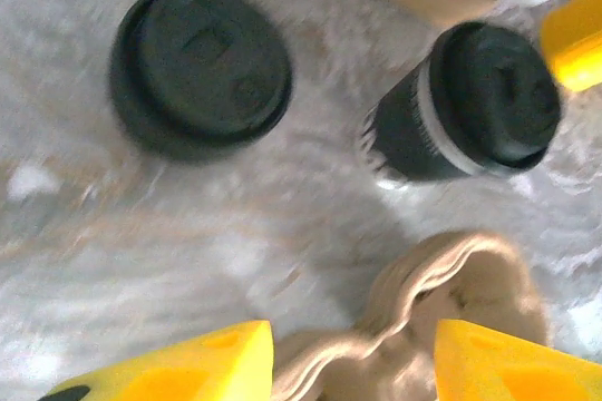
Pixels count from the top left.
Q: What's the depth to the black lid seen at (503,103)?
A: Approx. 21.9 cm.
Q: In which lateral direction, left or right, does the black lid seen at (503,103) sit relative to the gripper?
A: Right.
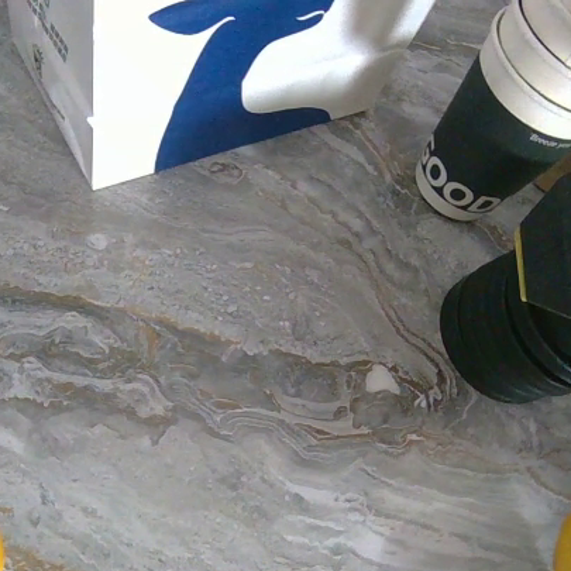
Q: What's the depth to the cardboard box seen at (154,85)?
A: Approx. 26.4 cm.
Q: In which lateral direction, left or right, does the cardboard box seen at (154,85) sit relative to the gripper?
A: Left.
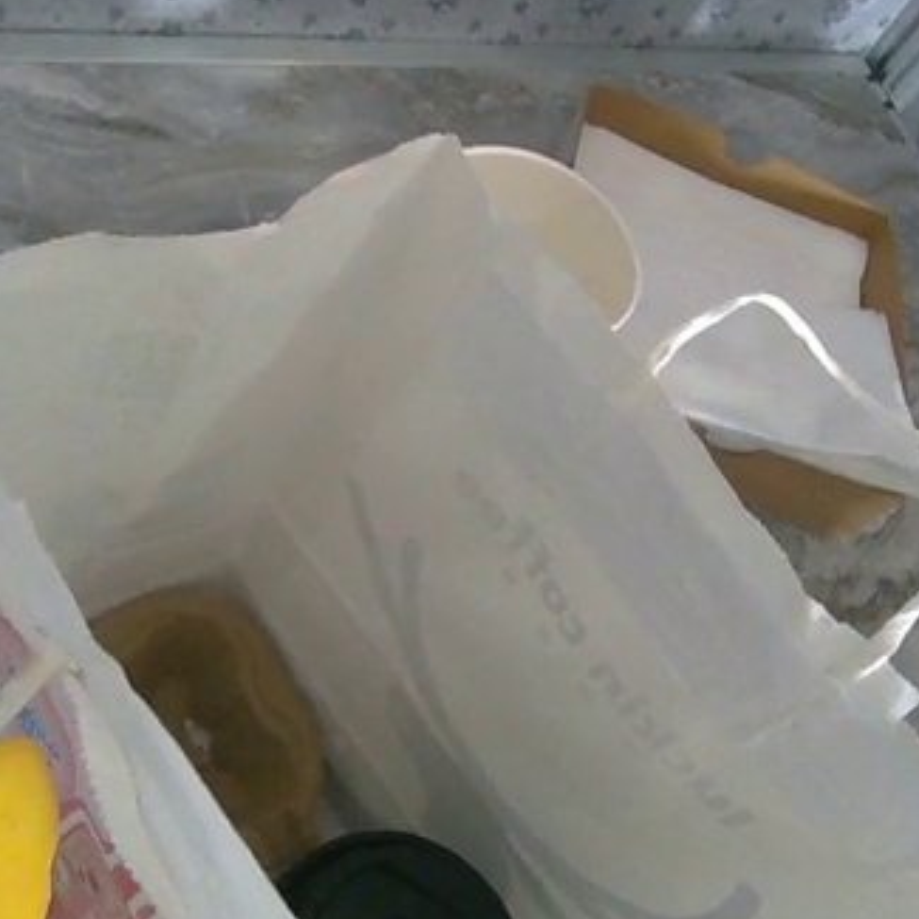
Q: What's the depth to the white paper bag seen at (357,414)?
A: Approx. 30.5 cm.
Q: In which lateral direction, left or right, does the white paper bag seen at (357,414) sit relative to the gripper?
A: Left.
